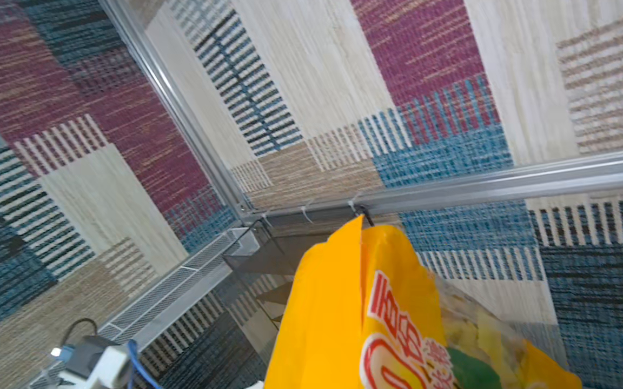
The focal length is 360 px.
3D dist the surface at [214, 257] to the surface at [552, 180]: 0.636 metres.
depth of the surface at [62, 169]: 0.730 metres.
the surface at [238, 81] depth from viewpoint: 0.711 metres.
